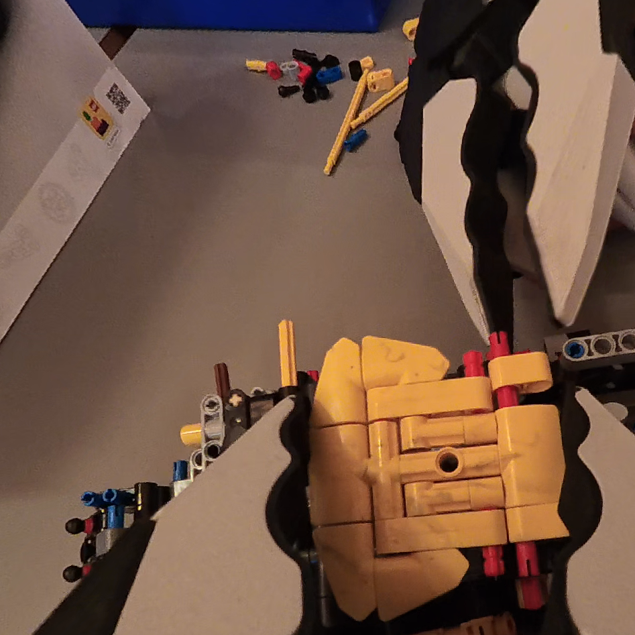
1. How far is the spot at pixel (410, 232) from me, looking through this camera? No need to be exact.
approx. 28 centimetres
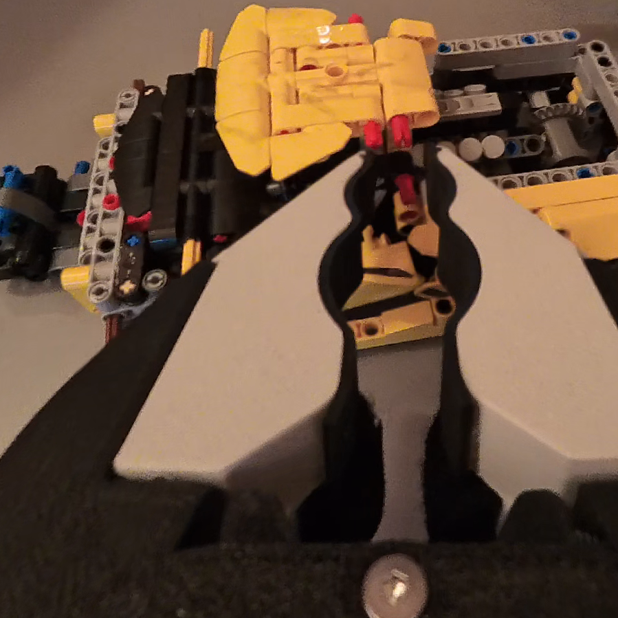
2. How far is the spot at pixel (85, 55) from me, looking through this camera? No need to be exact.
approx. 26 centimetres
